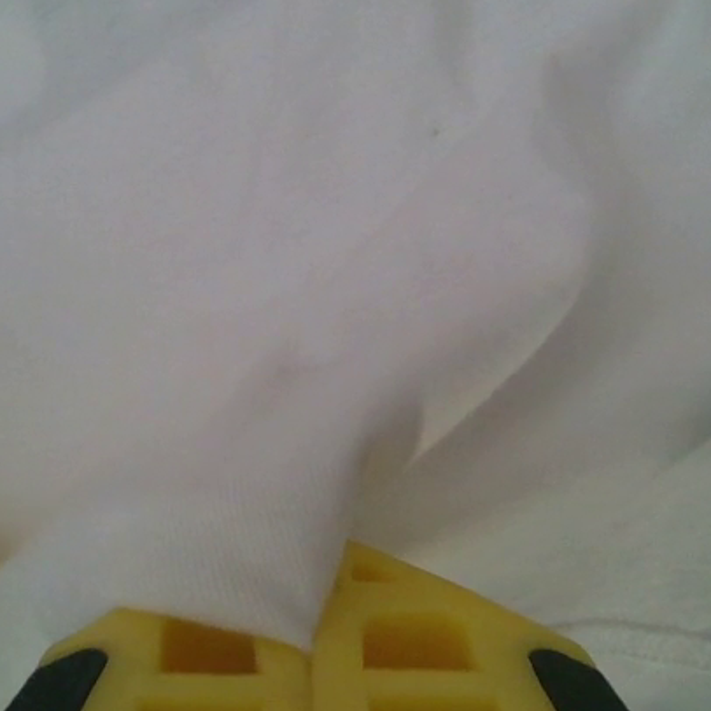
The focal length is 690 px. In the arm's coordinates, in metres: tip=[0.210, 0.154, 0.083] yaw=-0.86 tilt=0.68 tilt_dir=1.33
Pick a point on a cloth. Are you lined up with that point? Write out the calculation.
Cloth: at (205, 244)
Going straight down, the gripper lands at: (447, 495)
Error right in the picture ≈ -0.064 m
Error up in the picture ≈ 0.063 m
Picture right, in the arm's axes = (cos(yaw), sin(yaw)) = (cos(-0.86), sin(-0.86)) = (0.652, -0.758)
Picture up, in the arm's axes = (-sin(yaw), cos(yaw)) = (0.758, 0.652)
Move = error right · picture right + error up · picture up = -0.064 · (0.652, -0.758) + 0.063 · (0.758, 0.652) = (0.006, 0.090) m
New position = tip + move = (0.210, 0.154) + (0.006, 0.090) = (0.216, 0.244) m
Distance to move = √(0.006² + 0.090²) = 0.090 m
Lined up (within 0.02 m)? 0.090 ≥ 0.02, so no
